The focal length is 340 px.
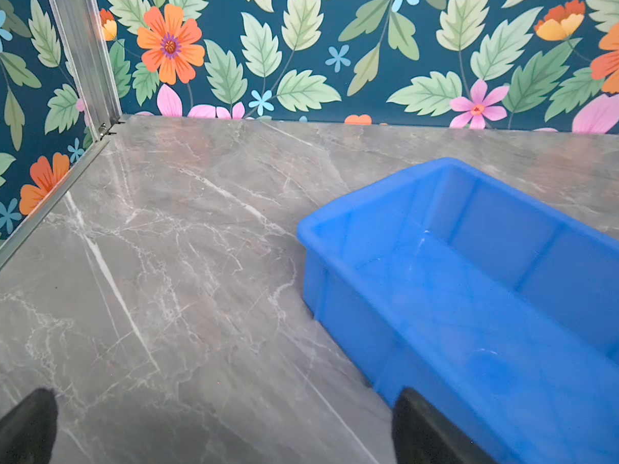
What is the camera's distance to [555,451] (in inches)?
7.80

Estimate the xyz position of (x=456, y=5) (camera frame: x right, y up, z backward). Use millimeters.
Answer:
(150, 226, -394)

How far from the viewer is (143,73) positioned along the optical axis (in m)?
0.41

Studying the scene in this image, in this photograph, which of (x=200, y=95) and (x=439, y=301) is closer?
(x=439, y=301)

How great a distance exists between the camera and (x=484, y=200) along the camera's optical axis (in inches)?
10.06

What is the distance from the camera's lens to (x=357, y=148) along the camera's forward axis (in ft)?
1.29

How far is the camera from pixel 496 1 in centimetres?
39.4

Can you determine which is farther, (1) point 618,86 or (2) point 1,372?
(1) point 618,86

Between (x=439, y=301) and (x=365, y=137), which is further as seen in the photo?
(x=365, y=137)

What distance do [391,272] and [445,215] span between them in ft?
0.20

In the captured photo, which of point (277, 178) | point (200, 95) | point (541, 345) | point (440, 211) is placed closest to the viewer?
point (541, 345)

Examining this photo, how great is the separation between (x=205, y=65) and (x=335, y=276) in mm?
350

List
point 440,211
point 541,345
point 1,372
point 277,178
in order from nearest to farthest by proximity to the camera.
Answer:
point 1,372
point 541,345
point 440,211
point 277,178

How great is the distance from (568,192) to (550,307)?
0.17m

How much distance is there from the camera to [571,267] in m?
0.23

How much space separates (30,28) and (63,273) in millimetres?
257

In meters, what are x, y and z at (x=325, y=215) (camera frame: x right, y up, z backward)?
(0.007, 0.010, -0.206)

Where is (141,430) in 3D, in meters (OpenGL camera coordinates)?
(-0.088, -0.098, -0.170)

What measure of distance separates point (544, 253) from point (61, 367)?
29.7 centimetres

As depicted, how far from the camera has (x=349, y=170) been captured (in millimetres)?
362

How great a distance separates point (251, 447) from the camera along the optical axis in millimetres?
175

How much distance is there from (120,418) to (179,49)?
395 mm

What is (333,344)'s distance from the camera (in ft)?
0.73
